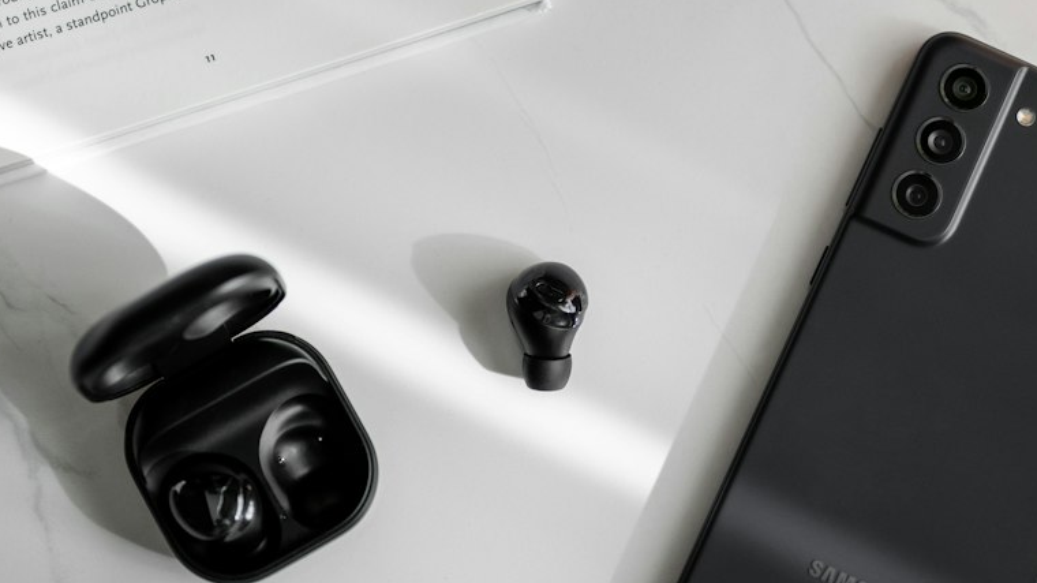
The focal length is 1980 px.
Prompt: Estimate the actual length of the single wireless earbud at (546, 321). Answer in inches. Round it.
Response: 1

Prompt: Kindly provide the distance between the black smartphone at (940, 403) and the black earbud charging case at (229, 419). Answer in inches. Round it.
Response: 6

Prompt: In the real world, how wide is the black earbud charging case at (229, 419), in inches? Round it.
Response: 2

Prompt: Please, the length of the open case lid, in inches? Round it.
Response: 2

Prompt: What's the camera depth reading for the single wireless earbud at (546, 321), in inches? Round it.
Response: 17

